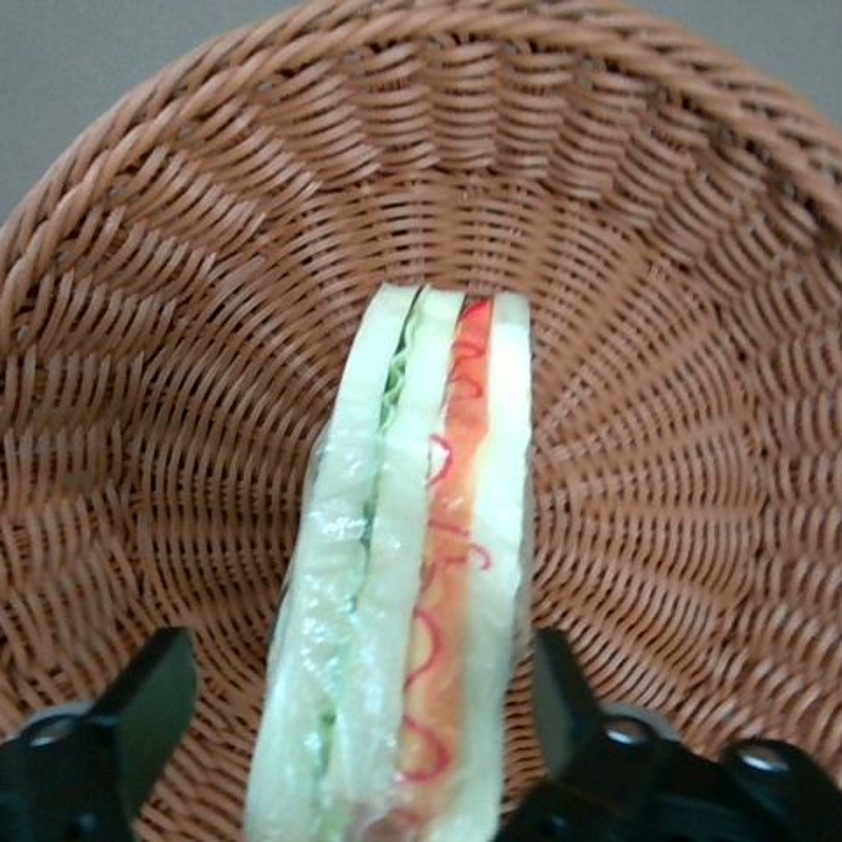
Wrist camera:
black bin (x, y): Not visible
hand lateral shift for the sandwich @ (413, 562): Right by 1 centimetre
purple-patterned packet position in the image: Purple-patterned packet not visible
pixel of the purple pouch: Can't see any purple pouch
